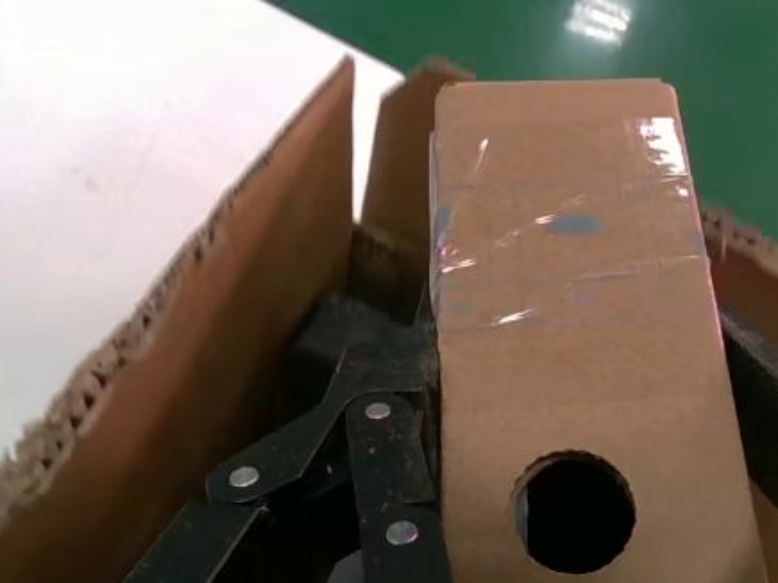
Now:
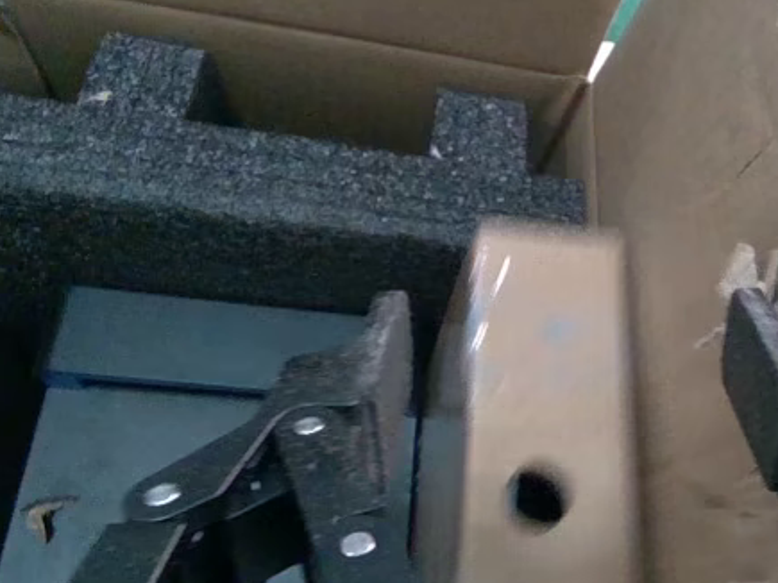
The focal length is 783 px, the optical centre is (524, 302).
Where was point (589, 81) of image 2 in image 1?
hidden
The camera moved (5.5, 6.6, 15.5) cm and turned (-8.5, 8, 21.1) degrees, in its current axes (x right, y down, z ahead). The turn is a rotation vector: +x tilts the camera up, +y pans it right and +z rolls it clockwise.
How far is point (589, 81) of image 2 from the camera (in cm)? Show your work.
In image 1: hidden, so can't triangulate
Estimated depth: about 36.2 cm
